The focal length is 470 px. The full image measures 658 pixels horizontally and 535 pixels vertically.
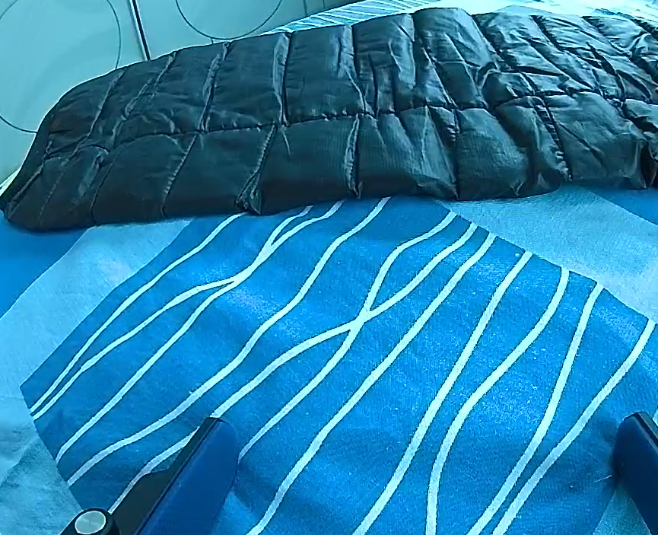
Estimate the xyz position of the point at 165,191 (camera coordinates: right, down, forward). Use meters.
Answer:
(-0.065, -0.030, 0.175)

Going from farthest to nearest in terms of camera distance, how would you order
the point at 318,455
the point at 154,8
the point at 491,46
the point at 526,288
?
the point at 154,8 > the point at 491,46 > the point at 526,288 > the point at 318,455

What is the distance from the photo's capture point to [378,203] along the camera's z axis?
15.9 cm

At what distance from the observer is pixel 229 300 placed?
138 millimetres

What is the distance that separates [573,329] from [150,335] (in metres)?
0.122

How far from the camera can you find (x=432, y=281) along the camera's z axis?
0.131 meters

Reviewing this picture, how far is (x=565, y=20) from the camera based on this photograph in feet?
0.773

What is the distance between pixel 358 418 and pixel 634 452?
2.53 inches

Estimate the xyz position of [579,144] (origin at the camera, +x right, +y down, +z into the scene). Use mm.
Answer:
(88, -46, 147)

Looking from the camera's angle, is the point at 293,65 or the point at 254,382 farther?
the point at 293,65

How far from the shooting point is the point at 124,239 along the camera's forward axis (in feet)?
0.562

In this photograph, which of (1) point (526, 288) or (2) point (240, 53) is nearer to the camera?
(1) point (526, 288)

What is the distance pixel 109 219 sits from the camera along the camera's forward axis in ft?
0.591

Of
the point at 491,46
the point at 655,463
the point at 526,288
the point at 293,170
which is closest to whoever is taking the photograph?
the point at 655,463

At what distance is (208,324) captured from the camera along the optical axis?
0.435 feet

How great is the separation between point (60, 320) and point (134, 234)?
45 millimetres

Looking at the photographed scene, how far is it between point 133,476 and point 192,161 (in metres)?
0.122

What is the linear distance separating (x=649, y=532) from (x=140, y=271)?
0.552ft

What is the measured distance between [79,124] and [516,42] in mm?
240

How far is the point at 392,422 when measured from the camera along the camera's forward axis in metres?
0.103

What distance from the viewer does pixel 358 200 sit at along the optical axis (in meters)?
0.162

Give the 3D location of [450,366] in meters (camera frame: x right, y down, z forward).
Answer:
(0.030, 0.025, 0.111)

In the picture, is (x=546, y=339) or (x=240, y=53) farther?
(x=240, y=53)
